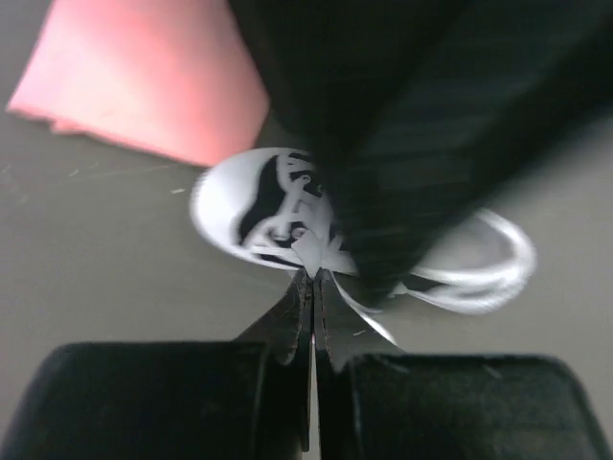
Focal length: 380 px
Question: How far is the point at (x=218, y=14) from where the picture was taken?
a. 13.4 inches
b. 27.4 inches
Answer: a

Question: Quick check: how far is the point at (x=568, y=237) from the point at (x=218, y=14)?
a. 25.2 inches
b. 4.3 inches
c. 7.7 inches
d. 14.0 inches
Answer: d

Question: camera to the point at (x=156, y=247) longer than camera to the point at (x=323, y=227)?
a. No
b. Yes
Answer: b

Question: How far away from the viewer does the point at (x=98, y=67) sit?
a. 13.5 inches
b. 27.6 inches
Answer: a

